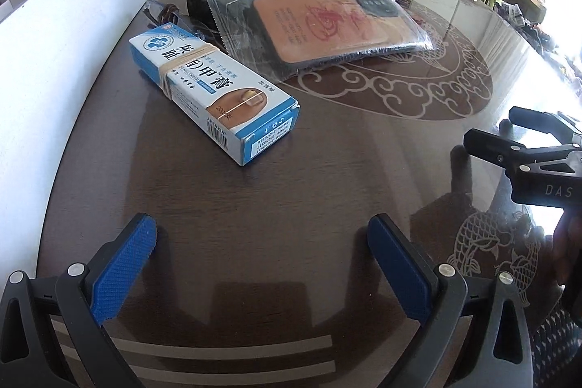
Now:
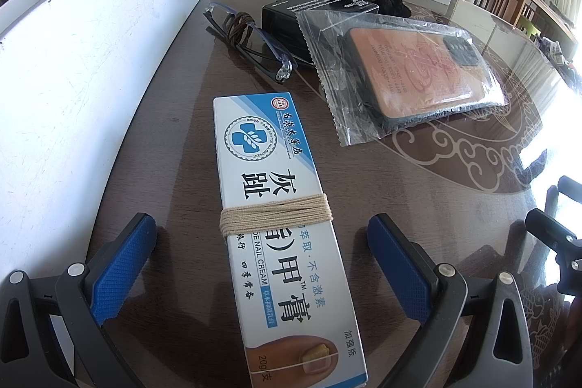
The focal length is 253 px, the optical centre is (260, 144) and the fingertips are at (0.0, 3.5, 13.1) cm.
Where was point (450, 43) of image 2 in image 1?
[363, 0]
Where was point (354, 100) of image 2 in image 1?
[256, 55]
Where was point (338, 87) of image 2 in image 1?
[240, 46]
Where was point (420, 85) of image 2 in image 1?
[323, 35]
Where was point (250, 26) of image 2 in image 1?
[175, 14]
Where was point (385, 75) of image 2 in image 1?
[285, 31]
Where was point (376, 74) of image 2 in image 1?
[277, 31]
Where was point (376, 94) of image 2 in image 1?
[275, 47]
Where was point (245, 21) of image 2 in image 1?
[171, 11]
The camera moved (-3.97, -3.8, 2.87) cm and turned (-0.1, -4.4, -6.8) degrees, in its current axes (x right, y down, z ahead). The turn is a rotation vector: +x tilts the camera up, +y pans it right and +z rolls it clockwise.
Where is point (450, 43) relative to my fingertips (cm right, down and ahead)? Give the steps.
Same point in image 1: (363, 0)
Lens distortion: too large to triangulate
Depth by eye ≈ 17.4 cm
Right of the camera ≈ 17.9 cm
Down from the camera ≈ -9.5 cm
Offset = (right, down, depth) - fingertips = (17.9, -9.5, 17.4) - (0.0, 3.5, 13.1) = (17.9, -13.0, 4.3) cm
Would the fingertips close on that exact spot? no
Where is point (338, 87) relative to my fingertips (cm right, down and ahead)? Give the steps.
Same point in image 1: (240, 46)
Lens distortion: small
With the camera's turn undone = (240, 46) rotated by (0.1, 4.4, 6.8) degrees = (271, 45)
Shift in x = 271 - 338 = -67 px
Pixels from centre = 271 - 260 = 11 px
Depth = (focal length × move right - pixels from centre × move ahead) / shift = (253 × (-3.97) - 11 × 2.87) / (-67) = (-1004.41 - 31.57) / (-67) = -1035.98 / (-67) = 15.5 cm
Right of the camera ≈ 5.0 cm
Down from the camera ≈ -3.7 cm
Offset = (right, down, depth) - fingertips = (5.0, -3.7, 15.5) - (0.0, 3.5, 13.1) = (5.0, -7.2, 2.4) cm
Would the fingertips close on that exact spot? no
